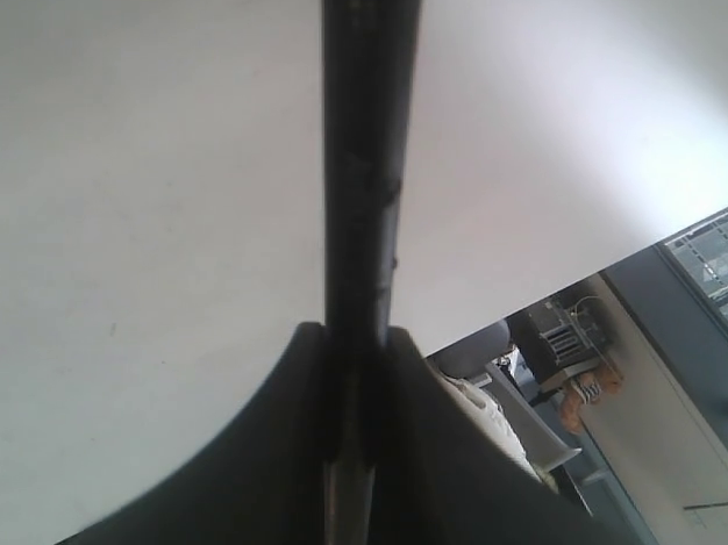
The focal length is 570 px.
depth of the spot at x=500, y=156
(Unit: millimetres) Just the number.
221
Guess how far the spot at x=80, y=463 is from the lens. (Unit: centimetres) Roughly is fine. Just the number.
26
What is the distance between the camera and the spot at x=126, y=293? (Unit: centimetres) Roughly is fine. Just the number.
18
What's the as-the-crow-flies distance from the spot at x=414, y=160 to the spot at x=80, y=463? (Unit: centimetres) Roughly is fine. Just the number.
20
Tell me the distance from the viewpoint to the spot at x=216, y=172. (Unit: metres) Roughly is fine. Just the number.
0.16
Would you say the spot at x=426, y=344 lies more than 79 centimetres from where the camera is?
No.
